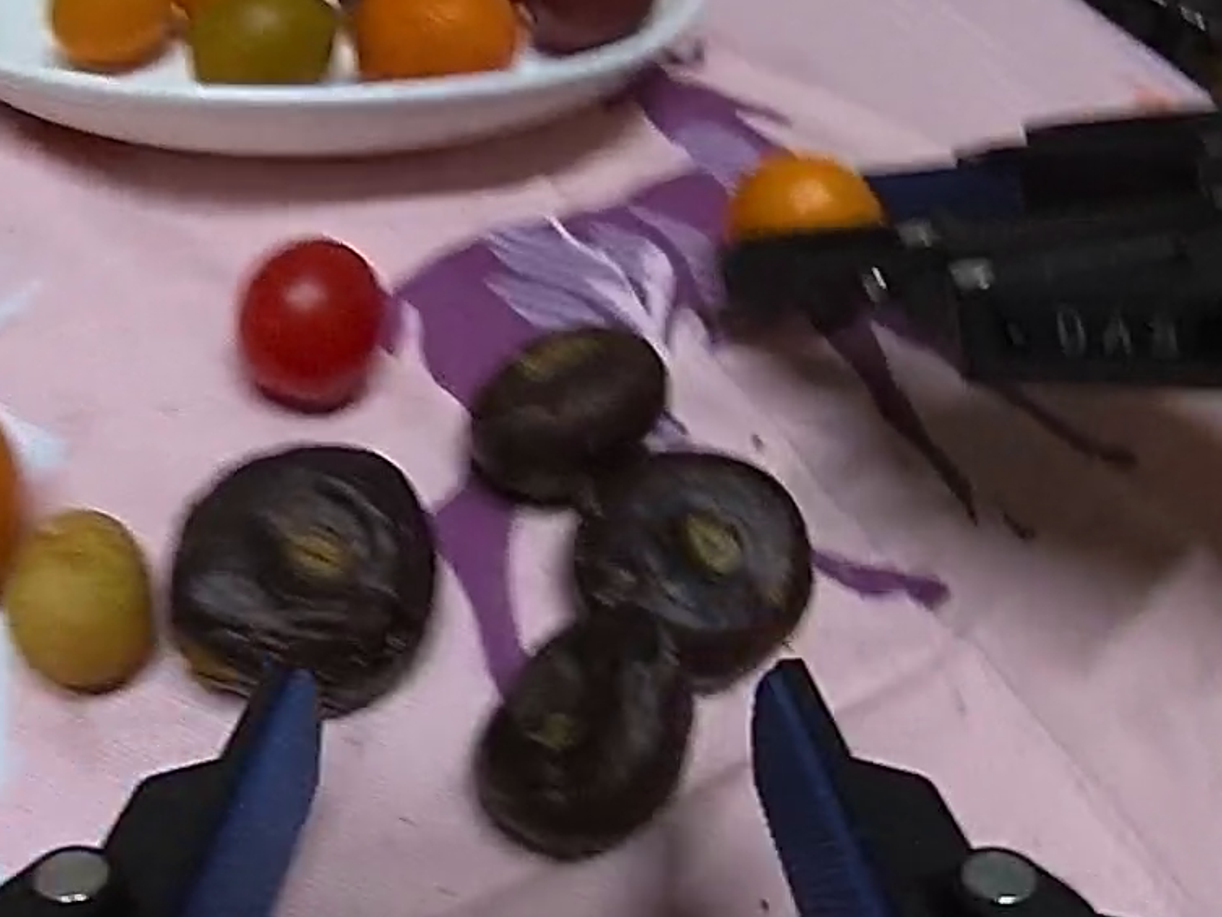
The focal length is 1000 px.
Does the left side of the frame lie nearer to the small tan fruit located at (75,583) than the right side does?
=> yes
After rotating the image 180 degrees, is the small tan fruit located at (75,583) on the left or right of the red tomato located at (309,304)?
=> right
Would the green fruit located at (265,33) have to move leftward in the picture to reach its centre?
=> no
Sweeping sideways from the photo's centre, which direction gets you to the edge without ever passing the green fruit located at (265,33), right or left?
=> right
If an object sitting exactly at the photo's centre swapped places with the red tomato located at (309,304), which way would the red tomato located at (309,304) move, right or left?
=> right
